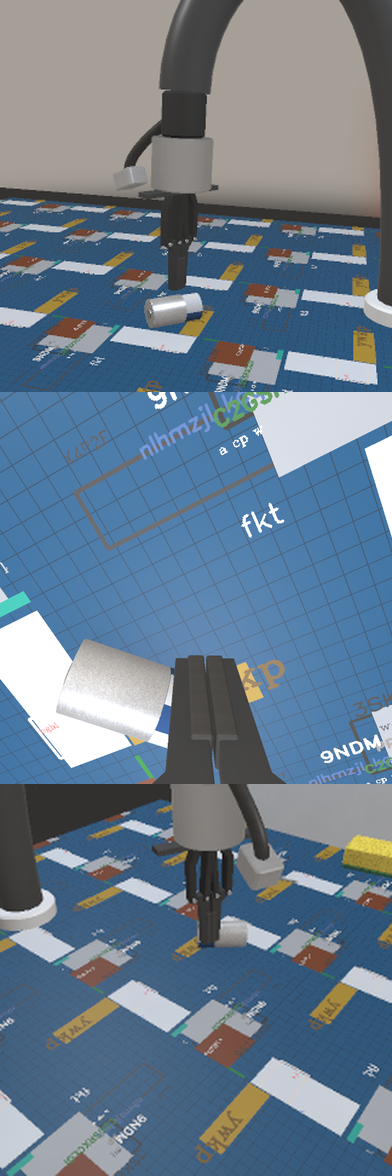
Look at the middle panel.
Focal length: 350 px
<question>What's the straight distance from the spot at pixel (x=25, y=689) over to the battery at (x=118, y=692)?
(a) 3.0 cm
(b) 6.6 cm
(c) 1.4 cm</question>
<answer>b</answer>
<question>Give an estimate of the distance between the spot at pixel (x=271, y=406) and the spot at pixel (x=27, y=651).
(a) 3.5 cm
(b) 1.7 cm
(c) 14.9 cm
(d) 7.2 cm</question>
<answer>c</answer>
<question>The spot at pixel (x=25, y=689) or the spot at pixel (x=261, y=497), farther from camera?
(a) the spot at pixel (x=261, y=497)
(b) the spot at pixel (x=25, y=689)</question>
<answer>b</answer>
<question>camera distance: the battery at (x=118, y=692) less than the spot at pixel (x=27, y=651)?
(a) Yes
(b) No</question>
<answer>a</answer>
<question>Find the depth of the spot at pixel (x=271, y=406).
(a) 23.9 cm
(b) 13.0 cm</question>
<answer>b</answer>
